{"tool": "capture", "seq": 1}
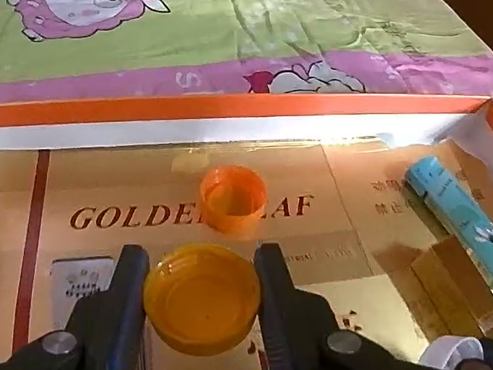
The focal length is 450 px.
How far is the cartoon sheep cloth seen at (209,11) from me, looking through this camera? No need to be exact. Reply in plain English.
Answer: The distance between the lens and the cartoon sheep cloth seen at (209,11) is 13 inches.
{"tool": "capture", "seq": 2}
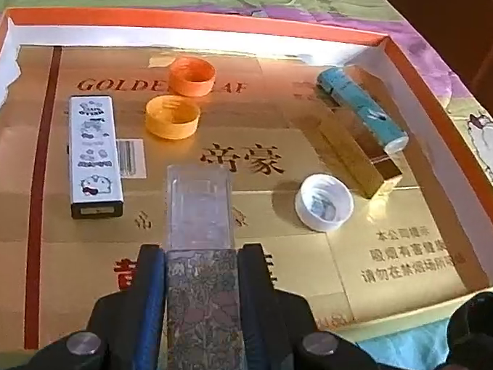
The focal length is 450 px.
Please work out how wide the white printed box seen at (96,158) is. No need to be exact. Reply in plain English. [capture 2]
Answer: A gripper closing on the white printed box seen at (96,158) needs an opening of about 1 inch.
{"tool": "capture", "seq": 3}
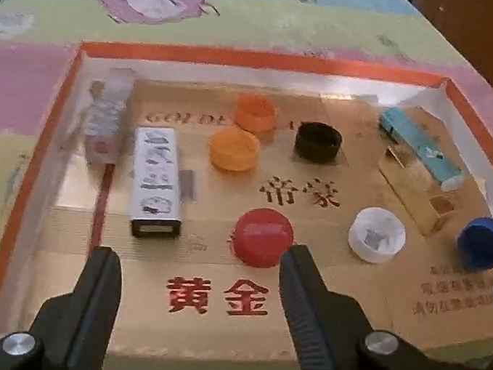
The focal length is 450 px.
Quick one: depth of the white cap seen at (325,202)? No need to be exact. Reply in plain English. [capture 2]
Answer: Relative to the camera, the white cap seen at (325,202) sits at a depth of 9 inches.
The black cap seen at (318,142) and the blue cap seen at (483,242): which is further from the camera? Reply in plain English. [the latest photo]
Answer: In terms of distance to the camera, between the black cap seen at (318,142) and the blue cap seen at (483,242) the larger belongs to the black cap.
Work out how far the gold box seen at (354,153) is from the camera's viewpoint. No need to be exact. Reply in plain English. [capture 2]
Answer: From the look of it, the gold box seen at (354,153) is 10 inches from the camera.
